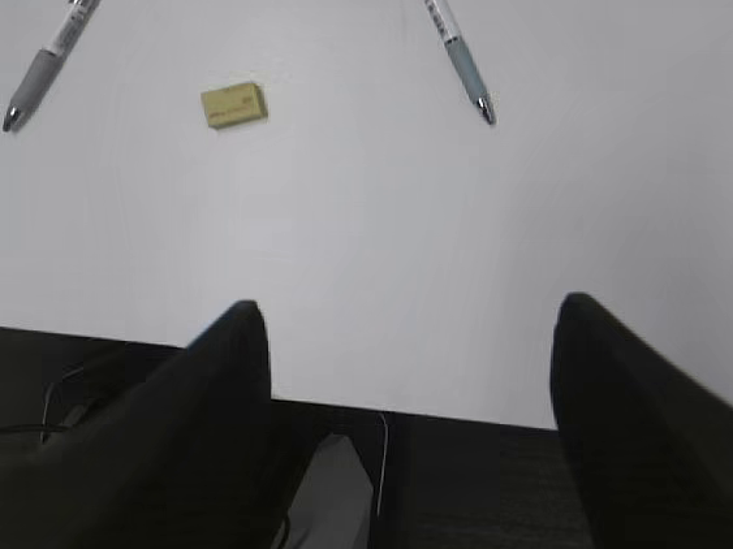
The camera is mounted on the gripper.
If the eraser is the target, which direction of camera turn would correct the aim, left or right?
left
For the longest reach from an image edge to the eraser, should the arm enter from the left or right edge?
right
